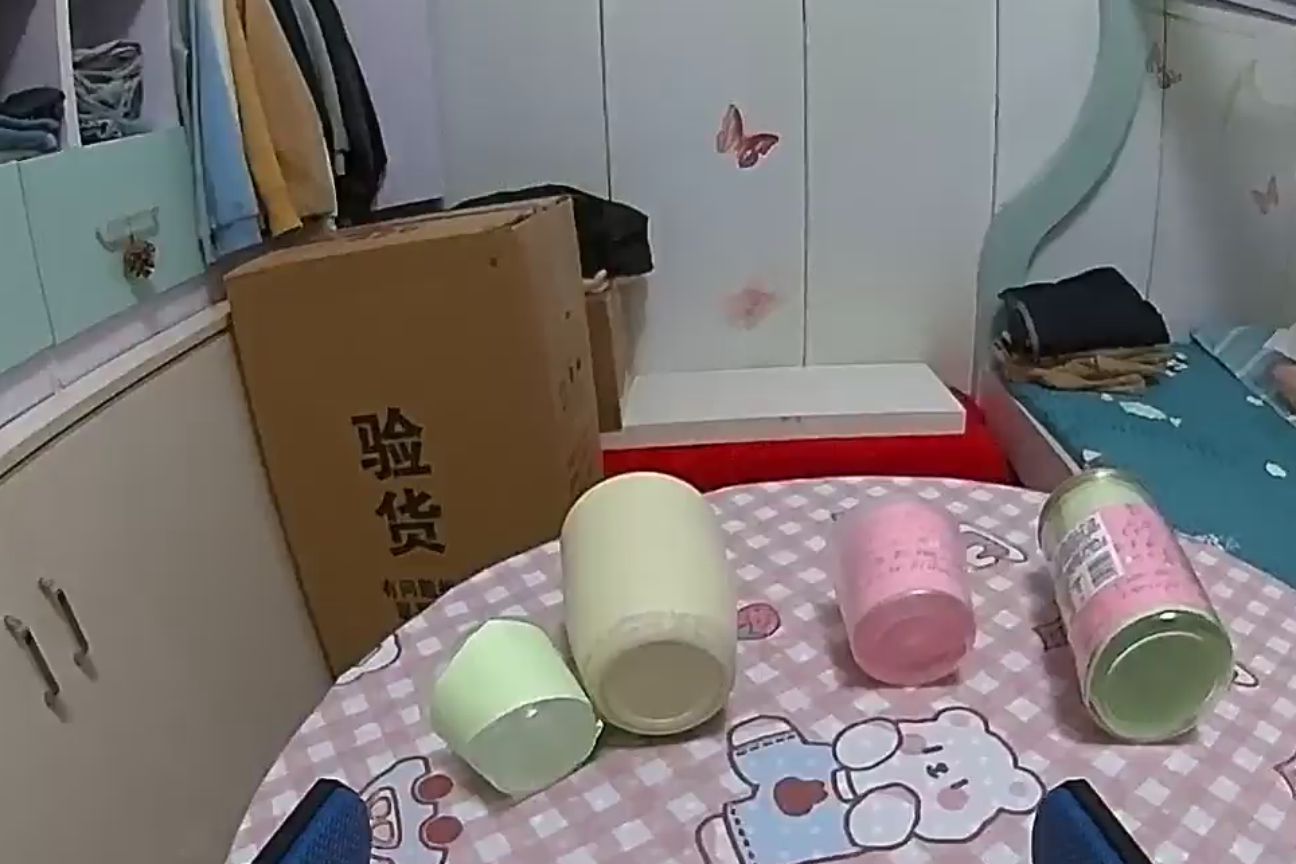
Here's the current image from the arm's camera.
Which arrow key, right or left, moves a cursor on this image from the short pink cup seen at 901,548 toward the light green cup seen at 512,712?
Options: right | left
left
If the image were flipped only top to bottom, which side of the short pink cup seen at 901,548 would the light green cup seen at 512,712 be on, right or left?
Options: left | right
left
